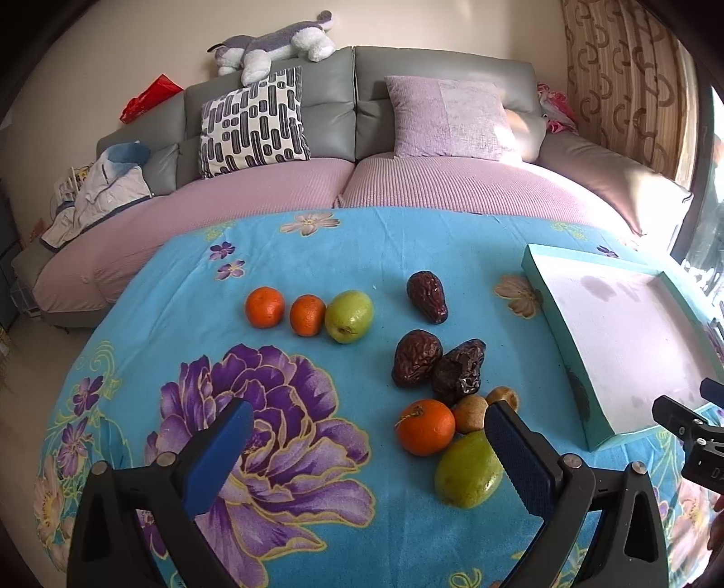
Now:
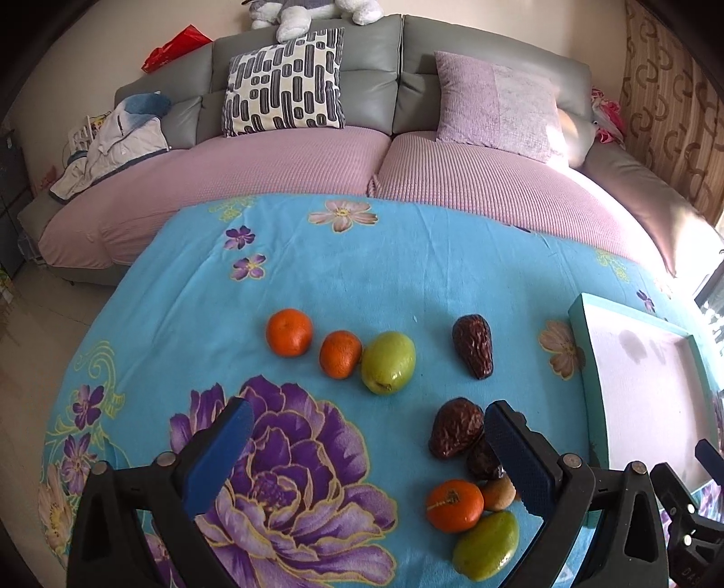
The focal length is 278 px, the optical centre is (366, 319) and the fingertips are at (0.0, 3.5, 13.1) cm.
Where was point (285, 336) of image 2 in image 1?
[260, 306]
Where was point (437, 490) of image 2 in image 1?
[404, 411]
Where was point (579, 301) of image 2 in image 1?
[527, 252]
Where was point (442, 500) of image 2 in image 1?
[408, 414]
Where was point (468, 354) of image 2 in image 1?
[421, 302]
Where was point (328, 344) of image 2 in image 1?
[295, 305]
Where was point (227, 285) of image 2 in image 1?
[213, 285]
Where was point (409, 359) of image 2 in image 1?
[366, 308]
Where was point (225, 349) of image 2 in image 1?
[211, 330]
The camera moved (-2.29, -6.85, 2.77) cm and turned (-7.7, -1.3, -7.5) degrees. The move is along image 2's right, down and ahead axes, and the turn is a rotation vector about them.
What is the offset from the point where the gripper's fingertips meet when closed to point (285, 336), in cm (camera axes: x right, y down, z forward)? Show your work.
Match in image 1: (260, 306)
Lens distortion: small
Corrected for the turn = (260, 306) rotated by (7.7, 1.3, 7.5) degrees = (270, 255)
Shift in y = 255 - 336 = -81 px
Pixels from centre = 255 - 319 = -64 px
Depth = (focal length * move down - pixels from centre * move ahead) / shift = (278 * (-6.85) - (-64) * 2.77) / (-81) = (-1904.3 - (-177.28)) / (-81) = -1727.02 / (-81) = 21.3 cm
Right of the camera ≈ -6.4 cm
Down from the camera ≈ 1.3 cm
Offset = (right, down, depth) - fingertips = (-6.4, 1.3, 21.3) - (0.0, 3.5, 13.1) = (-6.4, -2.2, 8.2) cm
Between the fingers? no
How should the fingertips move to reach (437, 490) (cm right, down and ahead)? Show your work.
Match in image 1: (404, 411)
Lens distortion: too large to triangulate
Depth by eye ≈ 14.4 cm
Right of the camera ≈ 4.4 cm
Down from the camera ≈ 10.6 cm
Offset = (right, down, depth) - fingertips = (4.4, 10.6, 14.4) - (0.0, 3.5, 13.1) = (4.4, 7.1, 1.3) cm
Between the fingers? no
